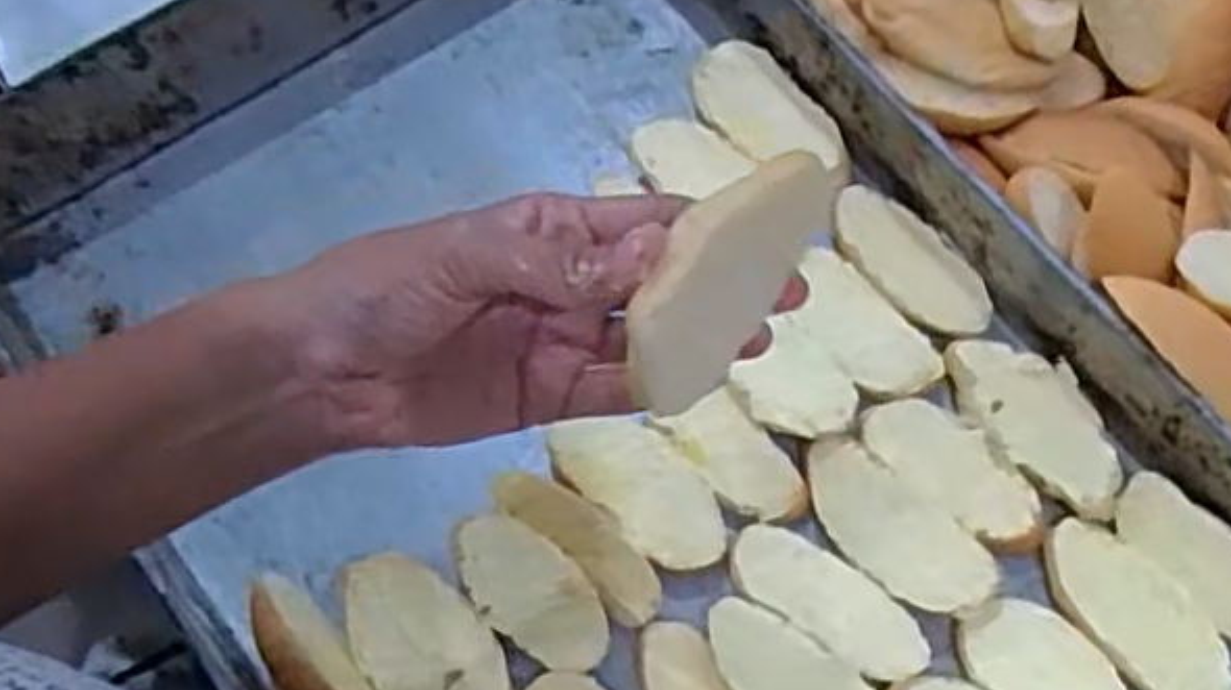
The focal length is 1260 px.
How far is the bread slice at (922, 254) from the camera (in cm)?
56.5
